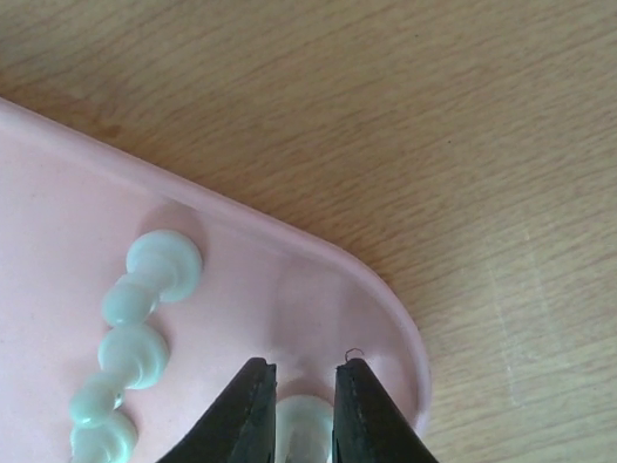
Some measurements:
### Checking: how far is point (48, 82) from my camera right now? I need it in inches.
3.7 inches

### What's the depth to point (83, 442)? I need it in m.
0.108 meters

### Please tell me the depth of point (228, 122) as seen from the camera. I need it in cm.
9.2 centimeters

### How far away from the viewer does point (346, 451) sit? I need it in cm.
7.7 centimeters

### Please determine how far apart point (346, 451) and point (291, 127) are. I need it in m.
0.060 meters

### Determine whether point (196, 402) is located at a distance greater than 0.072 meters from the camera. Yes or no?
yes

